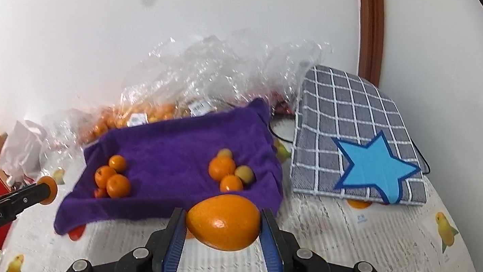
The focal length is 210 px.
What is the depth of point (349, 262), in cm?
19.2
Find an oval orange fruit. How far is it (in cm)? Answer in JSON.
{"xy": [230, 183], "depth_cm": 27.6}
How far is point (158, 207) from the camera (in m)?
0.267
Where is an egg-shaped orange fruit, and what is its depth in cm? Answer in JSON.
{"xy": [222, 221], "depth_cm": 10.4}
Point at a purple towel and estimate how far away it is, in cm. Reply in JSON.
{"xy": [168, 155], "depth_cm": 38.2}
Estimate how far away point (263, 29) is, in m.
0.449
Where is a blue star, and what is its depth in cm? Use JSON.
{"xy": [373, 166], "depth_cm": 26.3}
